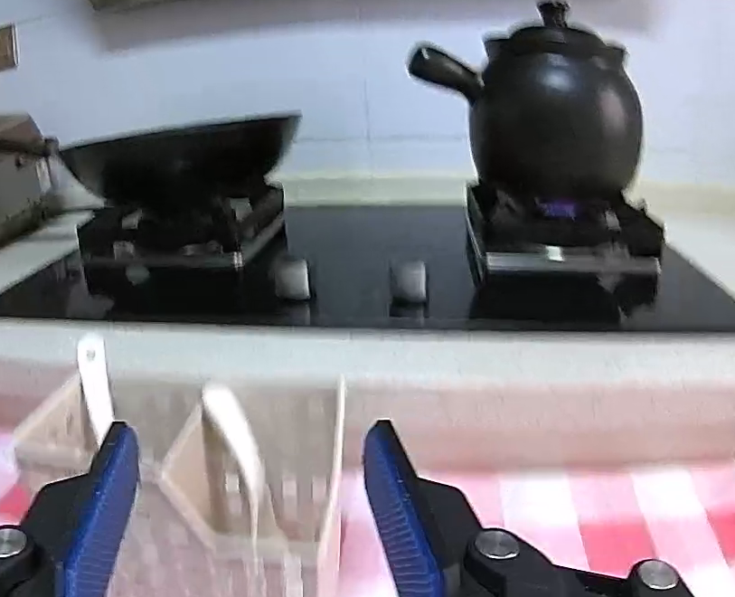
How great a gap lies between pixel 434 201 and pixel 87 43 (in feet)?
2.25

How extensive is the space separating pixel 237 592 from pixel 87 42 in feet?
3.23

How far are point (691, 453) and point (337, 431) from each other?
0.33 m

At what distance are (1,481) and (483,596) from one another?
0.46 m

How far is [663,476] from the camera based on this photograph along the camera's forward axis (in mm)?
399

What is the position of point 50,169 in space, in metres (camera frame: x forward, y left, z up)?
(0.863, 0.559, 0.237)

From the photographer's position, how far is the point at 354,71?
862 mm

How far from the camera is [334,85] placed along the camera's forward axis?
2.859ft

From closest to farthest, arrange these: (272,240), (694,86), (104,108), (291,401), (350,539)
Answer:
1. (291,401)
2. (350,539)
3. (272,240)
4. (694,86)
5. (104,108)

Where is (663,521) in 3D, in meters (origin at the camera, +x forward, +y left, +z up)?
(0.353, -0.230, -0.161)

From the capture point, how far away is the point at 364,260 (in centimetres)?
60.4

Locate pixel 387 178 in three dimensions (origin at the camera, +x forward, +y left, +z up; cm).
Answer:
(91.2, -3.6, 19.7)

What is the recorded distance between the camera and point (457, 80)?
0.56m

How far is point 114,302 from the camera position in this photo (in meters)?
0.50

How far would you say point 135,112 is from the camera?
0.90 meters

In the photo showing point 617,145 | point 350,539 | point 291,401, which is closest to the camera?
point 291,401

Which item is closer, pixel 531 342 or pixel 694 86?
pixel 531 342

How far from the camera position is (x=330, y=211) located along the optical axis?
0.82m

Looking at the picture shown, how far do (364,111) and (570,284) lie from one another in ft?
1.66

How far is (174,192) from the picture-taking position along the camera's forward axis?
57.8 cm

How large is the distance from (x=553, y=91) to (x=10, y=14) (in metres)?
1.00

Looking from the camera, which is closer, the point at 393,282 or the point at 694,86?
the point at 393,282

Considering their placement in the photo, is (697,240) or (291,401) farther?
(697,240)
